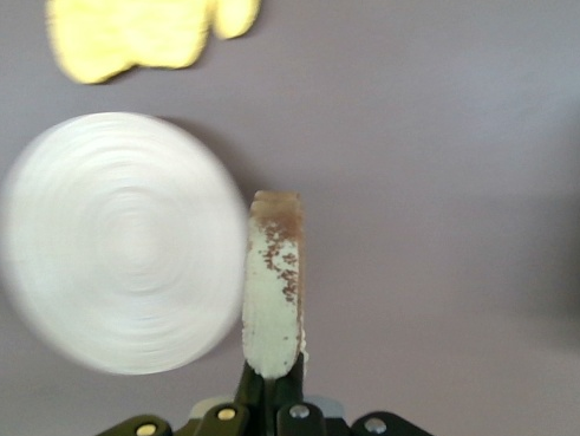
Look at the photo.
Query: Quick one: depth of pixel <455, 40> (inches)?
Result: About 17.4 in from the camera.
Query: Between pixel <502, 132> and pixel <34, 163>, what's the distance (inches)?
Result: Just about 19.9 in.
Query: How far into the scene is pixel <502, 132>, counting from the camera (inches)?
Result: 17.6 in from the camera.
Query: Distance of pixel <59, 214> from the lens (inches)?
Result: Looks like 21.3 in.
Query: Tell me how far it is between pixel <145, 272> and pixel <117, 129>. [inches]
Result: Looks like 6.4 in.
Query: Estimate depth: pixel <60, 163>. [inches]
Result: It's 20.5 in away.
